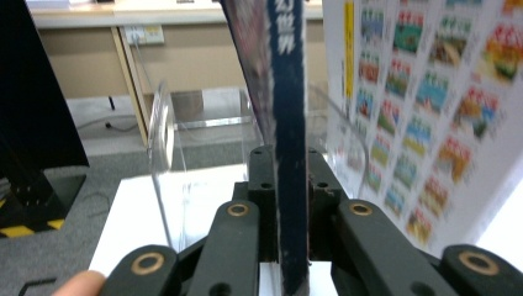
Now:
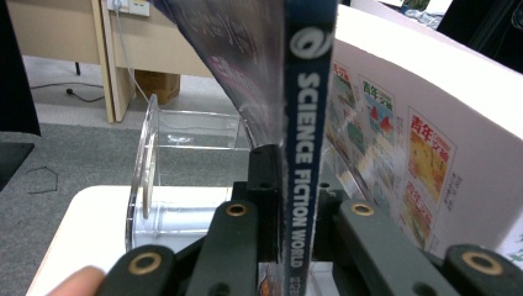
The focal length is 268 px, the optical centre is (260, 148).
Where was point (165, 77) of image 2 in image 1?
[188, 95]
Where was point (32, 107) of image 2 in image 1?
[80, 143]
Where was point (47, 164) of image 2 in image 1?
[98, 190]
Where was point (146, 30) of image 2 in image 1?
[163, 55]
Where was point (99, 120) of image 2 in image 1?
[136, 145]
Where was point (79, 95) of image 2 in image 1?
[116, 127]
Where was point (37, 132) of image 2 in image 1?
[86, 163]
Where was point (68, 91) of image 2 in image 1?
[107, 125]
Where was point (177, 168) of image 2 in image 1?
hidden
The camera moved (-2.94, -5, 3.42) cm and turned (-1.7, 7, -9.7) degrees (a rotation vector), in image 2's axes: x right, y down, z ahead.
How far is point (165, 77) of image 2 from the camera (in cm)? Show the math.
Same point in image 1: (188, 95)
Lens distortion: small
With the camera's turn undone = (188, 95) rotated by (1.7, -7, 9.7) degrees = (162, 70)
Parallax in y = 70 − 77 = -7 px, too small to triangulate
Depth ≈ 168.0 cm
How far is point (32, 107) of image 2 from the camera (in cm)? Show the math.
Same point in image 1: (80, 143)
Lens distortion: small
With the camera's turn undone = (80, 143) rotated by (1.7, -7, 9.7) degrees = (32, 98)
Parallax in y = 98 − 107 = -9 px, too small to triangulate
Depth ≈ 102.2 cm
